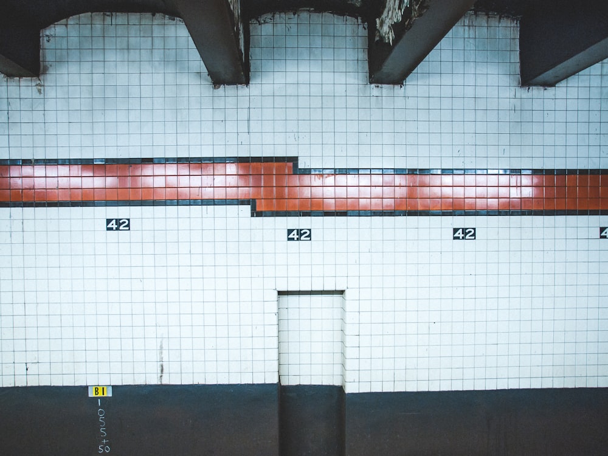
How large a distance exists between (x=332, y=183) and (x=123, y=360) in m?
2.49

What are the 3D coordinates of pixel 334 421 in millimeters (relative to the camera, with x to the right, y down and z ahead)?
(293, 1884, 3312)

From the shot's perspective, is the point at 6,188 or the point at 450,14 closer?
the point at 450,14

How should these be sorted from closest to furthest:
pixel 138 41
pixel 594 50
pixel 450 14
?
pixel 450 14 → pixel 594 50 → pixel 138 41

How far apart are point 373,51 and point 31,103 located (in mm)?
3061

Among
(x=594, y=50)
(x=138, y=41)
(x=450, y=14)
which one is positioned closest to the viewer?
(x=450, y=14)

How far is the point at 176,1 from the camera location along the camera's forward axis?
1899 mm

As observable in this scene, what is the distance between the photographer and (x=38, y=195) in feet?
10.0

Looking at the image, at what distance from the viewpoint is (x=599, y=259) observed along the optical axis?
3.19 meters

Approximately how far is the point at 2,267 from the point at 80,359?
42.4 inches

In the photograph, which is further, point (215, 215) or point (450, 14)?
point (215, 215)

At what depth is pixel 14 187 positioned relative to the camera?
3045 millimetres

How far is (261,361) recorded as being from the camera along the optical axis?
3.12m

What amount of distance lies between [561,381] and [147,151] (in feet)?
14.4

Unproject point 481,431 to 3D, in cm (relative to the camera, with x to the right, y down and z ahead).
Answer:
(166, 191, 318)

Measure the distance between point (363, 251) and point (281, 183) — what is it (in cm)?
97

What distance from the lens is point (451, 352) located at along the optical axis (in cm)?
317

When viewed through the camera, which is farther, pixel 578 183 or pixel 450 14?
pixel 578 183

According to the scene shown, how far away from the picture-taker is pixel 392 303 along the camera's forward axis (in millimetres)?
3137

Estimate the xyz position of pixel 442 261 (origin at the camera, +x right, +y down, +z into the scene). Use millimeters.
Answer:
(1282, 306, 3141)

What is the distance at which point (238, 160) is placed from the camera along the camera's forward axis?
3072mm

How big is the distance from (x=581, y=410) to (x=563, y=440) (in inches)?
13.1

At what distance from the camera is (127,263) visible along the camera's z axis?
3074 mm
